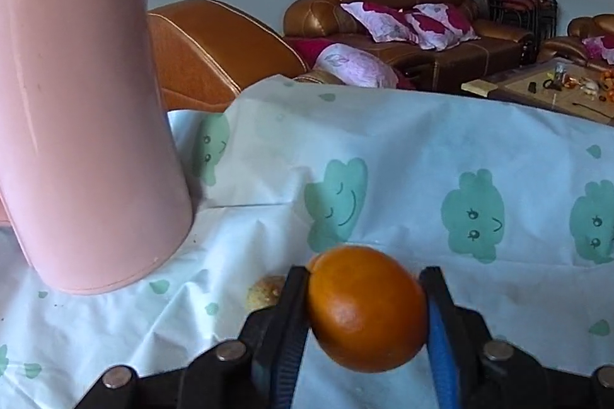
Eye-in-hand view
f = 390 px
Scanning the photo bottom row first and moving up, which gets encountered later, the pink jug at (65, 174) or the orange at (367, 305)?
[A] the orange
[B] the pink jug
B
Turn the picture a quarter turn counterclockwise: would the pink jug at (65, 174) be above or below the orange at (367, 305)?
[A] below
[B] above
A
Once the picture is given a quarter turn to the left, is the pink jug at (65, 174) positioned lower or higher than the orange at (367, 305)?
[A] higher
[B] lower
B
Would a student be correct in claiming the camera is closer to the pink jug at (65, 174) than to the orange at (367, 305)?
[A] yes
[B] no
B
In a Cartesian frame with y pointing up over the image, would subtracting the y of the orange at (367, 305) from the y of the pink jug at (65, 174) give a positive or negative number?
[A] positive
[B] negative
A
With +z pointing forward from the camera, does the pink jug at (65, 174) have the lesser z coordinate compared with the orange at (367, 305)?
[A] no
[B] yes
A
